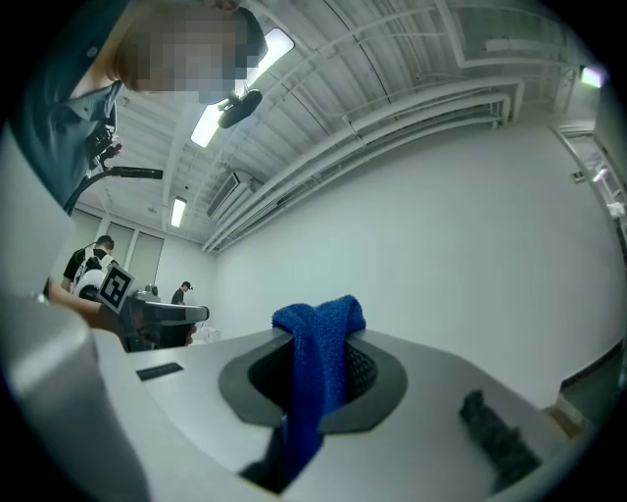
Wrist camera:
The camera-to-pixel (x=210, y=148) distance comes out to 133 centimeters.
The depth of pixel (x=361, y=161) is 125 centimeters.
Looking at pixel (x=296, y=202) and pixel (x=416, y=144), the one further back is pixel (x=296, y=202).
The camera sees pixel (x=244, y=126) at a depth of 118 centimeters.
